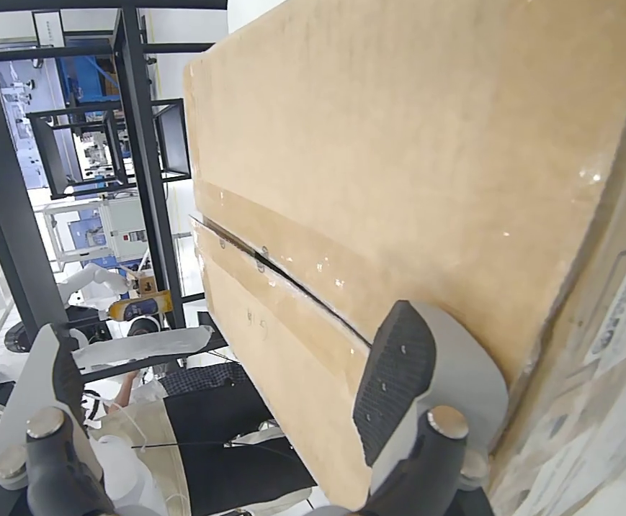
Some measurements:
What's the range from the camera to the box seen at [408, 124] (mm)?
112 mm
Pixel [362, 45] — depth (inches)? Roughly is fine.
5 in
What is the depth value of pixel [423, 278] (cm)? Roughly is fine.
11 cm
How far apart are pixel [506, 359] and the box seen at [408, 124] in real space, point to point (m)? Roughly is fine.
0.07 m
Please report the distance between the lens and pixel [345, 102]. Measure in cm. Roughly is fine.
13 cm
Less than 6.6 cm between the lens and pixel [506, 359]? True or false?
False
